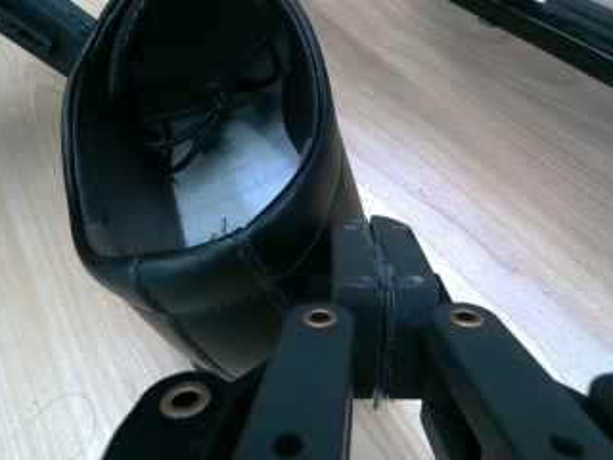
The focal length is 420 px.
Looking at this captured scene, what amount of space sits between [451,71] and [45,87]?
0.268 metres

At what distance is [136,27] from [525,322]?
0.622 feet

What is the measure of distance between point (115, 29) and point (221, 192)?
3.07 inches

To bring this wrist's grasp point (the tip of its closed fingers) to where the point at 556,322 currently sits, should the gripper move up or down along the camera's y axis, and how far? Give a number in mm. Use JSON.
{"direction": "down", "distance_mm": 28}

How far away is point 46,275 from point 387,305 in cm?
20.4

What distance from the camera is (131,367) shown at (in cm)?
18.5

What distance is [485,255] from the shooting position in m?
0.166

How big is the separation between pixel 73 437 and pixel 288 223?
156 millimetres

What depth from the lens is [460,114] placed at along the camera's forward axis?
7.86 inches

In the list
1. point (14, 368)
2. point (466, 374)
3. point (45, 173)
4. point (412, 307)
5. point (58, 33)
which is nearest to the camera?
point (466, 374)

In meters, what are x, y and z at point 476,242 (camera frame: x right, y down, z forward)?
(0.071, 0.005, 0.169)

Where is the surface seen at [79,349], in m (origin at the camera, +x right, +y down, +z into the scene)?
(-0.103, 0.054, 0.196)

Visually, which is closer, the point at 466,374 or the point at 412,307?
the point at 466,374

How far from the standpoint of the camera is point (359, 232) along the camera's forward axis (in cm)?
9.7

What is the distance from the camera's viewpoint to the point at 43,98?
29.0 centimetres

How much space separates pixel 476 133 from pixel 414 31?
0.080m

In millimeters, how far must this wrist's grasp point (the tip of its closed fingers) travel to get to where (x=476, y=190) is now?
93

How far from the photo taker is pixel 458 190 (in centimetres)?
18.2

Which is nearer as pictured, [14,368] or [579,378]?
[579,378]

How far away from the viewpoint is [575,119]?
0.597ft

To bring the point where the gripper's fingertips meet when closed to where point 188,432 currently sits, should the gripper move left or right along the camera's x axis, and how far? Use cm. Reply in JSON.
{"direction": "left", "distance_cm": 3.1}

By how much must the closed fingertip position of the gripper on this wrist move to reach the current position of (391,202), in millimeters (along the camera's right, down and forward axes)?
(23, -19, 76)

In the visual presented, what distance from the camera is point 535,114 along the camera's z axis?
18.9 centimetres

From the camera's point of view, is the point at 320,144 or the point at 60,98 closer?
the point at 320,144

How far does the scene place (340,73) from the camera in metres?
0.232

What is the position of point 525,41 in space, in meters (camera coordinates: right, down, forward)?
(0.115, -0.099, 0.209)

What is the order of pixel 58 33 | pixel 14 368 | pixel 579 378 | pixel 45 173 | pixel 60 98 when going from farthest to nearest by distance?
pixel 60 98 → pixel 45 173 → pixel 14 368 → pixel 58 33 → pixel 579 378
